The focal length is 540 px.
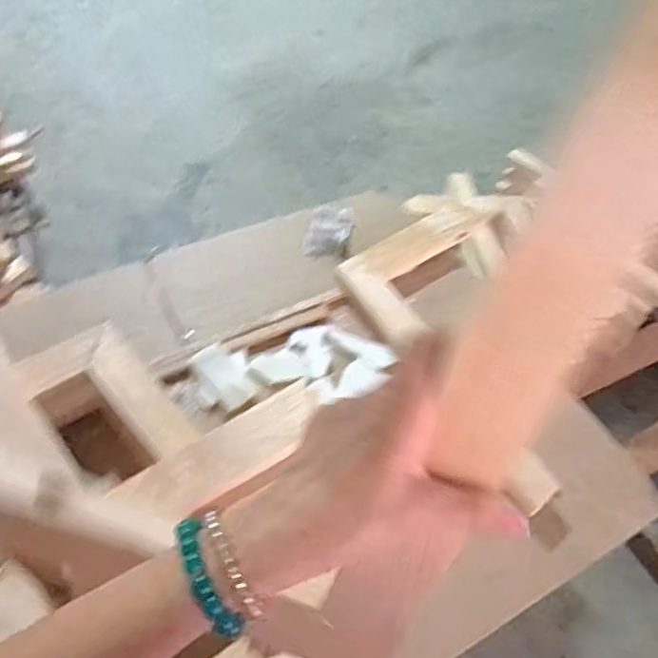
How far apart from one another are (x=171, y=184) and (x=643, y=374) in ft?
5.487

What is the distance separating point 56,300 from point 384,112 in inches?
76.82

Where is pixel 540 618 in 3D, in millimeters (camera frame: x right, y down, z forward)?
(465, 637, 1191)

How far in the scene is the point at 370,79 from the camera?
231.3 centimetres

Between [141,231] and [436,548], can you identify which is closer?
[436,548]

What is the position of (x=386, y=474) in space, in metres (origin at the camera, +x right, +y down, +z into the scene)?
(0.026, 0.066, 0.248)

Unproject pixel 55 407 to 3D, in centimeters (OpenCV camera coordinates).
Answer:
(-32.0, 9.2, 63.3)

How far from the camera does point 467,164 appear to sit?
2.426 metres

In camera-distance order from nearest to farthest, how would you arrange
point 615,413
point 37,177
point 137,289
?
point 137,289 → point 615,413 → point 37,177

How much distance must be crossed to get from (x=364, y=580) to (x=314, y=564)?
8.4cm

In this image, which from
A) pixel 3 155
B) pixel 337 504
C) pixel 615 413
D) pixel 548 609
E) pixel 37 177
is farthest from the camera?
pixel 37 177

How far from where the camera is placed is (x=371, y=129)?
2.326m

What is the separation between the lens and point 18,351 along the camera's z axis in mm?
739

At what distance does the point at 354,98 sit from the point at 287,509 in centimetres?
231.6

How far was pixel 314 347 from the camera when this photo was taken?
0.798 metres

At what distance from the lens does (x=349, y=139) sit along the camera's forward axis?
2263 millimetres

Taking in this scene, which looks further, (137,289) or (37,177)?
(37,177)

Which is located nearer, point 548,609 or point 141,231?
point 548,609

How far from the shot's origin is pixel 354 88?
2.290 metres

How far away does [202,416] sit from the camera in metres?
0.728

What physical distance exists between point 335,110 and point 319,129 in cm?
13.6

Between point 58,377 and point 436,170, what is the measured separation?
6.766 ft

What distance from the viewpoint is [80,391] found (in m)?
0.649
